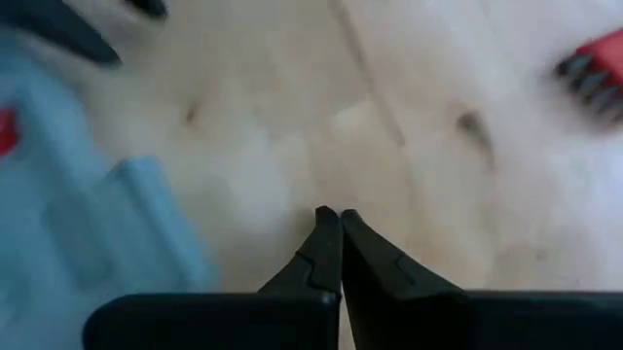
(1) How far back from the lens is the spot at (171, 79)? Report lengths in centimetres. A rough figure will do. Use a full sentence.
Solution: Relative to the camera, the spot at (171, 79) sits at a depth of 11 centimetres.
(2) Can you estimate how far the spot at (313, 157) is from the spot at (171, 79)? Report lengths in centimetres. A rough figure will do. Use a full sentence.
Solution: The segment joining the spot at (171, 79) and the spot at (313, 157) has a length of 6 centimetres.
(3) From this vantage point, how far off is the spot at (201, 57)? Report lengths in centimetres. A rough figure will do. Use a full sentence.
Solution: In camera coordinates, the spot at (201, 57) has a depth of 11 centimetres.
(4) Depth reading at the spot at (531, 43)? Report lengths in centimetres. A rough figure will do. Use a full sentence.
Solution: The distance from the camera to the spot at (531, 43) is 11 centimetres.
(5) distance the spot at (201, 57) and the spot at (40, 203)
Report lengths in centimetres. A rough figure will do. Use a full sentence.
Solution: The direct distance between the spot at (201, 57) and the spot at (40, 203) works out to 7 centimetres.
(6) the depth at the spot at (446, 184)? Report lengths in centimetres. A rough figure will do. Use a full sentence.
Solution: The camera sees the spot at (446, 184) at a depth of 11 centimetres.
(7) Depth reading at the spot at (40, 203)? Report lengths in centimetres. A rough figure will do. Use a full sentence.
Solution: The range from the camera to the spot at (40, 203) is 11 centimetres.
(8) Tell me the distance from the camera to the spot at (396, 231). Report lengths in centimetres. A rough figure will do. Tell me briefly.
Solution: The scene depth at the spot at (396, 231) is 11 centimetres.
